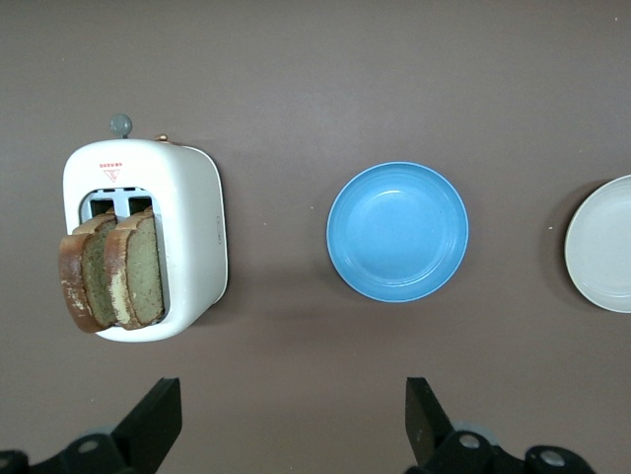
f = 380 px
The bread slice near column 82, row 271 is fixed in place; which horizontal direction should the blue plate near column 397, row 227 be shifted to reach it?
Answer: left
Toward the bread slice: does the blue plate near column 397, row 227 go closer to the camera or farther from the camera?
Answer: closer
